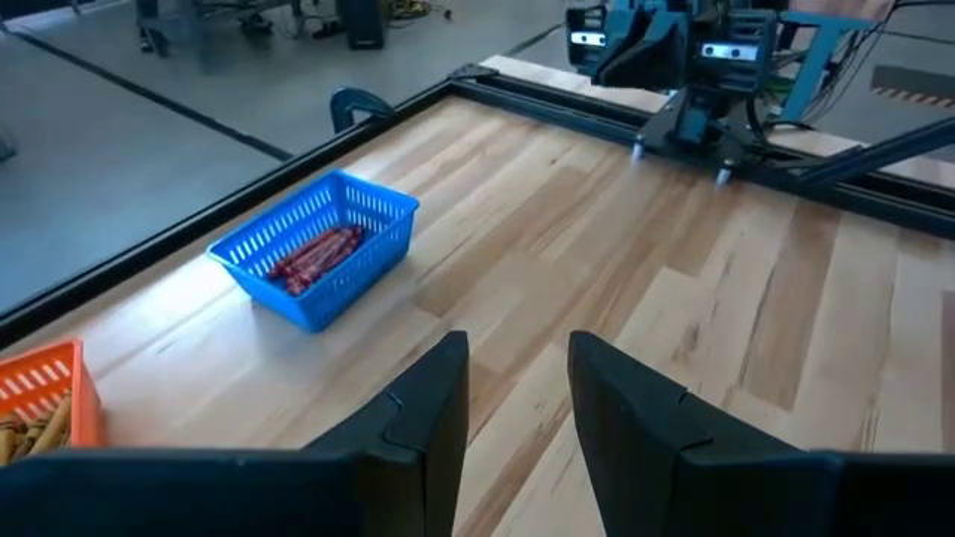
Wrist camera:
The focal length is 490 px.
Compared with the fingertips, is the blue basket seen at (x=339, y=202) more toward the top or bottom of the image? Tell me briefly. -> The blue basket seen at (x=339, y=202) is closer to the top edge than the fingertips.
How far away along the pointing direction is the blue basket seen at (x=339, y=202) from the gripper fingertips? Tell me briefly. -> 0.391 m along the approach axis.
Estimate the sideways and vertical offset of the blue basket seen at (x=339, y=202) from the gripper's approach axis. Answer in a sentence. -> Shift 0.155 m left and 0.045 m down.
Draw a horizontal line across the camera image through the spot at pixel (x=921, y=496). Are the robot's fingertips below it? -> No.
